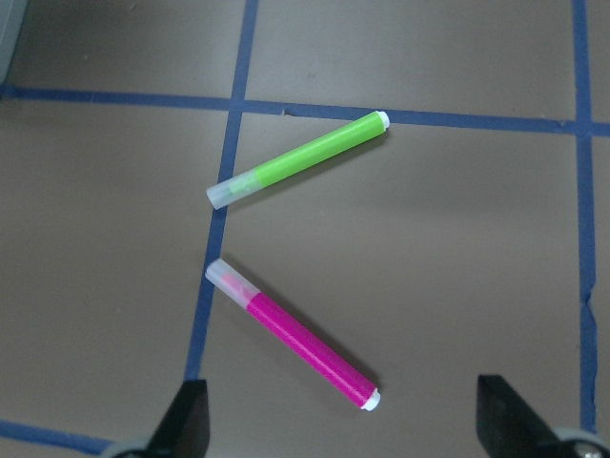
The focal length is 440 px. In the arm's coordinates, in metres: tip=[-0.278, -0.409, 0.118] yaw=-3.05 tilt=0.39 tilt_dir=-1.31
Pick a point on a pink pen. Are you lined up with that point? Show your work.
Pink pen: pixel (348, 381)
Spot straight below the gripper: (341, 373)
Error right in the image ≈ 0.004 m
Error up in the image ≈ -0.003 m
Image right, in the arm's axes = (cos(yaw), sin(yaw)) = (cos(-3.05), sin(-3.05)) = (-0.996, -0.091)
Image up, in the arm's axes = (-sin(yaw), cos(yaw)) = (0.091, -0.996)
Move = error right × image right + error up × image up = 0.004 × (-0.996, -0.091) + (-0.003) × (0.091, -0.996) = (-0.004, 0.003) m
New position = tip + move = (-0.278, -0.409) + (-0.004, 0.003) = (-0.282, -0.406) m
Length of the move = √((-0.004)² + 0.003²) = 0.005 m
Lined up (within 0.02 m)? 0.005 < 0.02, so yes
